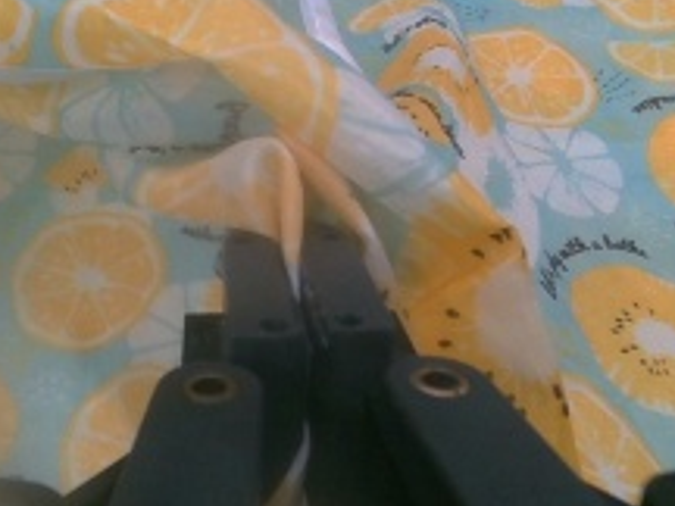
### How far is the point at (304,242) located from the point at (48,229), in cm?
10.2 cm

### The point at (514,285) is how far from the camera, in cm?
13.0 cm

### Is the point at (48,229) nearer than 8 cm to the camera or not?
no

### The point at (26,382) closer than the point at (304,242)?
no

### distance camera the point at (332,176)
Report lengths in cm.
12.1 cm

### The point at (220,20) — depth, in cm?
12.1 cm

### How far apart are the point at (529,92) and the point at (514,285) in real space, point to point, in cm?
15.0 cm

